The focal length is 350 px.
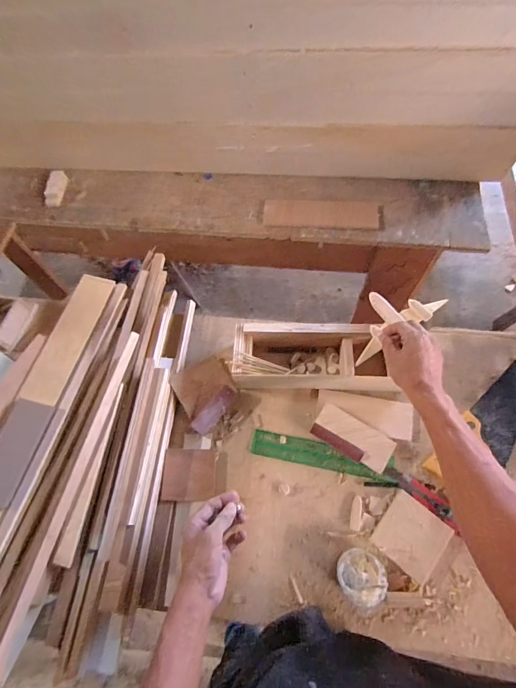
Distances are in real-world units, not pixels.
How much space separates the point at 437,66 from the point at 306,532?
964 millimetres

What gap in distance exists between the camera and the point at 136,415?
589 millimetres

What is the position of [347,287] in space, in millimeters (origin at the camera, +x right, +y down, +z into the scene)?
(409, -256, 1589)

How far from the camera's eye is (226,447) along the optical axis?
616 mm

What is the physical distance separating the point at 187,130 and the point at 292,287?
0.848m

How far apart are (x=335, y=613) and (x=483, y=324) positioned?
1401 millimetres

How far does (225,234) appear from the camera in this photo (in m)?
0.828

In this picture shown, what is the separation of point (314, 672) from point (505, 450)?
463mm

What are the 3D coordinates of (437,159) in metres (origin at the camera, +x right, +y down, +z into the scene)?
(0.446, -0.459, 0.864)

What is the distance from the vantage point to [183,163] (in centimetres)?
90.4

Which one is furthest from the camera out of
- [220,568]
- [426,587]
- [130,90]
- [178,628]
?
[130,90]

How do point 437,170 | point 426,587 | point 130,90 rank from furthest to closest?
point 437,170 → point 130,90 → point 426,587

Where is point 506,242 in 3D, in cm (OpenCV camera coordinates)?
(117.5, -47.7, 164.0)

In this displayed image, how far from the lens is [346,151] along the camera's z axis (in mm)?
885

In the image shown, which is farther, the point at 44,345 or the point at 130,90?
the point at 130,90

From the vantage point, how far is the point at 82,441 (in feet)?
1.922

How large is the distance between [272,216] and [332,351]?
38.0cm

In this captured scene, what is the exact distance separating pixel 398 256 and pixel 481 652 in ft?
2.626

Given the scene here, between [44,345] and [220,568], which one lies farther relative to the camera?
[44,345]

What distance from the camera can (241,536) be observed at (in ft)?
1.613

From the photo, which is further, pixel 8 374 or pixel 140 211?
pixel 140 211

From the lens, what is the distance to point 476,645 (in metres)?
0.497

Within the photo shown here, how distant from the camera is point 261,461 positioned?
1.991 ft
